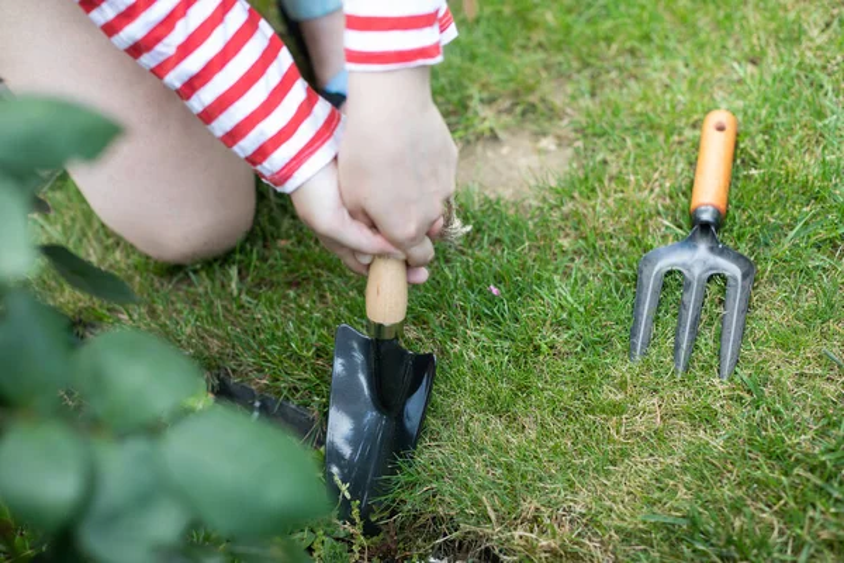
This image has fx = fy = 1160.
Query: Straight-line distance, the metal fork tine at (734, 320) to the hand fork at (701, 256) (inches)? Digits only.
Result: 2.5
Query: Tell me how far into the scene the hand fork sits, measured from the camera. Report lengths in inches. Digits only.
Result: 36.1
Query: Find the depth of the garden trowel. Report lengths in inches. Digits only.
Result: 35.1
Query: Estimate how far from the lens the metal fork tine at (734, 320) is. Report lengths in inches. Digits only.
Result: 34.8
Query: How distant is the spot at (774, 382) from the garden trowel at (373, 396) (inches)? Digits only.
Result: 11.7
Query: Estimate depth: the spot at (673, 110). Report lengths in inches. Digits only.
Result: 42.0
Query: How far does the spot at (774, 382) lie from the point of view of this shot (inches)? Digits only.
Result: 33.6
